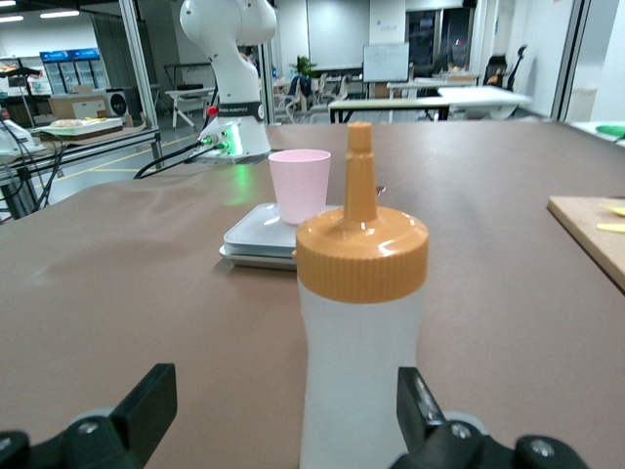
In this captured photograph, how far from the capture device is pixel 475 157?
37.18 inches

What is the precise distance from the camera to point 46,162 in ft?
4.401

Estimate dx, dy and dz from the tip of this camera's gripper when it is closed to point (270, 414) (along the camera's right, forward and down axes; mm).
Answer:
(-20, 96, 63)

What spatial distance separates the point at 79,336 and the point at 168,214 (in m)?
0.330

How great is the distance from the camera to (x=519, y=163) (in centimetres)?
87.2

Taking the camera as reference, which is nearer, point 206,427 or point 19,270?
point 206,427

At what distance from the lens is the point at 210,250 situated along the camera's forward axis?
1.669 feet

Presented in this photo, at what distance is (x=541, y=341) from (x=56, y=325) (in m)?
0.447

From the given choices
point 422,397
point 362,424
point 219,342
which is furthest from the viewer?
point 219,342

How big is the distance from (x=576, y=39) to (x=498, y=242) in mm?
1351

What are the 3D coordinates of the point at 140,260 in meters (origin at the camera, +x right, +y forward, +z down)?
(-0.227, 0.489, 0.031)

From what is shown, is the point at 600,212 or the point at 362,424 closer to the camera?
the point at 362,424

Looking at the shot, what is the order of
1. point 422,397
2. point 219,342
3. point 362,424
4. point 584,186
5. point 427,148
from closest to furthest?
point 422,397, point 362,424, point 219,342, point 584,186, point 427,148

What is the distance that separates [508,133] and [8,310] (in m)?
1.363

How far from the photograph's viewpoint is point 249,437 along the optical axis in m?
0.244

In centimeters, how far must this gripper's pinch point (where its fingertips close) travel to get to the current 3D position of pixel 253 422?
11.7

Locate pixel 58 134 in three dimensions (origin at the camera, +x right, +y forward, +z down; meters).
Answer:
(-1.098, 1.600, -0.436)

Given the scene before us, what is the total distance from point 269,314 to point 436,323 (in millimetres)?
157

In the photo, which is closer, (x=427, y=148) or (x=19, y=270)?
(x=19, y=270)

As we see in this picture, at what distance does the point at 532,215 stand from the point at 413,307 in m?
0.533

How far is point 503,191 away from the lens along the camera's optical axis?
0.693m

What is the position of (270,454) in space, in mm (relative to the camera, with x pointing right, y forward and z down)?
(-27, 232, 135)

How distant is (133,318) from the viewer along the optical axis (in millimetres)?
373

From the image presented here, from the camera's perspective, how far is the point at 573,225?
499 mm

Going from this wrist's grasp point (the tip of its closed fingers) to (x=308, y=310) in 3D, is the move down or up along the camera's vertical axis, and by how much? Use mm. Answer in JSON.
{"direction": "up", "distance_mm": 30}

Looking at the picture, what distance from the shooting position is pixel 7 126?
1.294 m

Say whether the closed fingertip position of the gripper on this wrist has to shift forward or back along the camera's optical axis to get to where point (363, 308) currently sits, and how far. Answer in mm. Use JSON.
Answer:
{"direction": "back", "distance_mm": 31}
